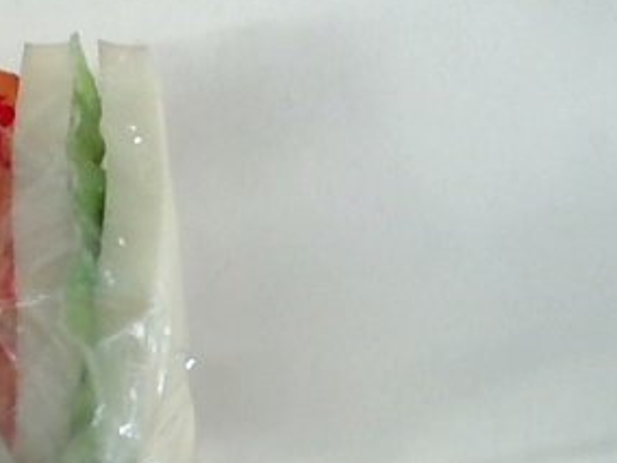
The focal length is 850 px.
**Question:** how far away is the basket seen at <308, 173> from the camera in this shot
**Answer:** not in frame

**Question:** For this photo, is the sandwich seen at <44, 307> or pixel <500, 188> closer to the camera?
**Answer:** the sandwich seen at <44, 307>

